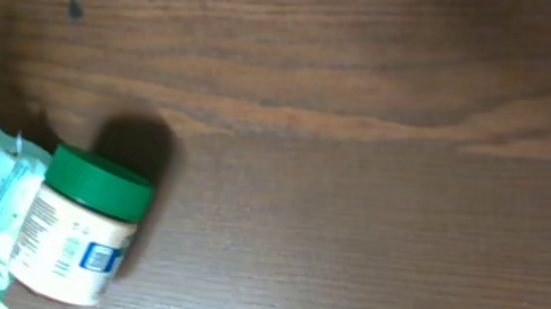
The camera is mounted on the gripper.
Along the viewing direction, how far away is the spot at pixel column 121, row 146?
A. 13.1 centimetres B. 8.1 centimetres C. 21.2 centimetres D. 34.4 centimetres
D
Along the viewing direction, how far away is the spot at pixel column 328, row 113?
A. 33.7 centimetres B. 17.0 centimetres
A
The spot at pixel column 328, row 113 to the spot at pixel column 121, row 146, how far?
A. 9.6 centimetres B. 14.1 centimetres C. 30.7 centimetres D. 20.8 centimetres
B
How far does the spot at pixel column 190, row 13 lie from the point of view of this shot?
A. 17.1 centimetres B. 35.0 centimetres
B
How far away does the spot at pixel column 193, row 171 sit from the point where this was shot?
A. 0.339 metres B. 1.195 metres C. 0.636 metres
A
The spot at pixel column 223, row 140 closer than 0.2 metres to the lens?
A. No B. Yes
A
